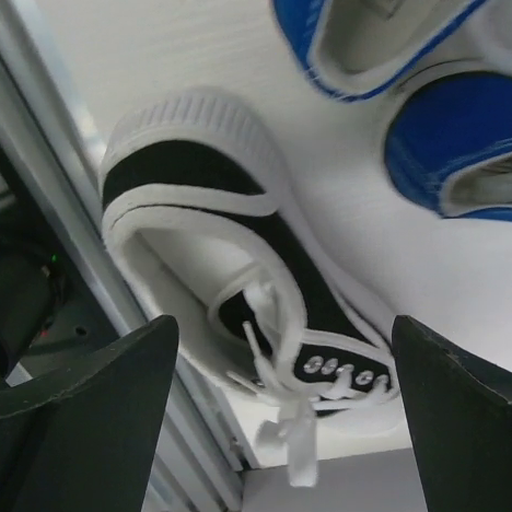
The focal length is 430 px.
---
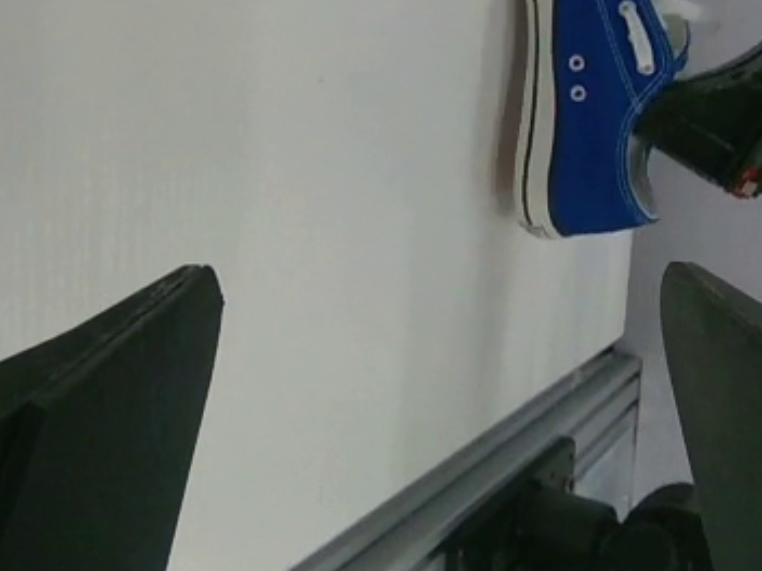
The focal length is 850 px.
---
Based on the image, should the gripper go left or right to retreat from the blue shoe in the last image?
left
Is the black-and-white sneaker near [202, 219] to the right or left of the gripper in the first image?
left
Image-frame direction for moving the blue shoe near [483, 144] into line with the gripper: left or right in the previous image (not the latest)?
left
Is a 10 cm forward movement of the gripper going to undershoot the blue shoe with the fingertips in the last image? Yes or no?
yes
